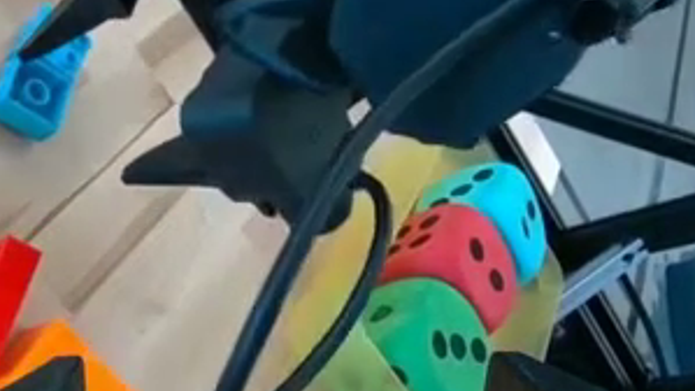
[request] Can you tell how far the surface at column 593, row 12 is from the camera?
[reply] 21.1 cm
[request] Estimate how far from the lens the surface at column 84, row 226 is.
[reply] 39.0 cm
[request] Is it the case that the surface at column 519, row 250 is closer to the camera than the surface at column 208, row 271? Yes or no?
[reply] no
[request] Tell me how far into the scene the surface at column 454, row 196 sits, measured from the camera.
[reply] 59.7 cm
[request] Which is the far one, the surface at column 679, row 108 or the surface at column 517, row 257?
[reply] the surface at column 679, row 108
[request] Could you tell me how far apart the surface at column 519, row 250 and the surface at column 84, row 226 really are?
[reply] 33.9 cm
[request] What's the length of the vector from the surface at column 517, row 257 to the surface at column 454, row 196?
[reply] 6.5 cm
